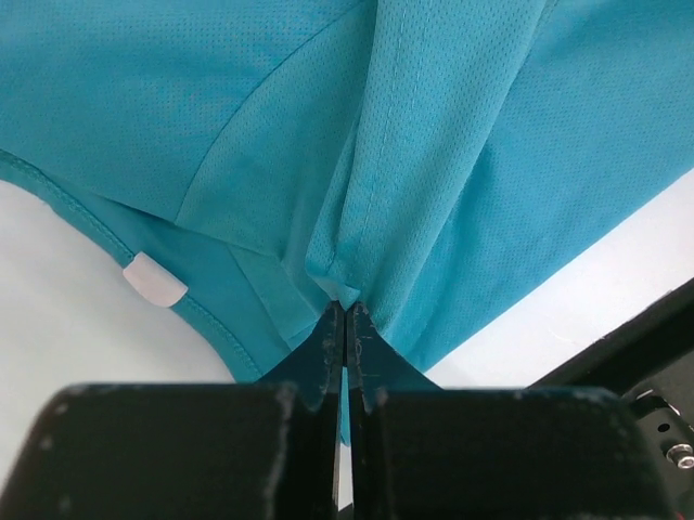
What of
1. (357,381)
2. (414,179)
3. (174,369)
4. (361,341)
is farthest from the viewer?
(174,369)

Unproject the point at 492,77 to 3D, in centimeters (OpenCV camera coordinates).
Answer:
(4.4, -5.8, 13.0)

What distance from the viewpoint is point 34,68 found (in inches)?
5.83

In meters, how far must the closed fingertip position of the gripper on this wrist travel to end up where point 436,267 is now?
0.060

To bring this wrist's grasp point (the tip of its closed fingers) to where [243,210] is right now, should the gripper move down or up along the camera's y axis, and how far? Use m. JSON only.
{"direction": "up", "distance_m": 0.039}

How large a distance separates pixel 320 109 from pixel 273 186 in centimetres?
3.6

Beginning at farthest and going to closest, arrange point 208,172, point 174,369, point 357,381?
point 174,369 → point 208,172 → point 357,381

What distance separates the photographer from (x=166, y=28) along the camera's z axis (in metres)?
0.139

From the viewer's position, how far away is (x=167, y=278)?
18.1 centimetres

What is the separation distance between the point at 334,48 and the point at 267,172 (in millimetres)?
52

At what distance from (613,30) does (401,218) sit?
10.2cm

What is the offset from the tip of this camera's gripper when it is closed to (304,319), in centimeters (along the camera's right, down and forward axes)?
(-2.0, 0.8, 4.8)

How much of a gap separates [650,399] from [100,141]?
0.965 feet

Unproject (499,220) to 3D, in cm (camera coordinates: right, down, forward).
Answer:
(6.3, -1.8, 18.0)

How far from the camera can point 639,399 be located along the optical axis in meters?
0.231

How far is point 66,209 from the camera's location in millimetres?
180

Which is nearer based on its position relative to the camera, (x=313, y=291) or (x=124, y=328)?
(x=313, y=291)

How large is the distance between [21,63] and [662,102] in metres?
0.235

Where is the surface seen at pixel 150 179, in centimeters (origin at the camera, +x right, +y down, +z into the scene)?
(-7.9, -3.3, 16.7)

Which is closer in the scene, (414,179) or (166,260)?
(414,179)

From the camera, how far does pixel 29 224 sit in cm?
18.7

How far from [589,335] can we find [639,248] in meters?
0.049

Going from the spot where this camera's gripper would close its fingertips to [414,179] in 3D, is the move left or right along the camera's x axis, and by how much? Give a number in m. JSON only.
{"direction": "right", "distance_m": 0.023}

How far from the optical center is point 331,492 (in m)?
0.071

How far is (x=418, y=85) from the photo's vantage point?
129 millimetres

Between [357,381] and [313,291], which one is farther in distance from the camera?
[313,291]

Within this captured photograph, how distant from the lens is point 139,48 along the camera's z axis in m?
0.142
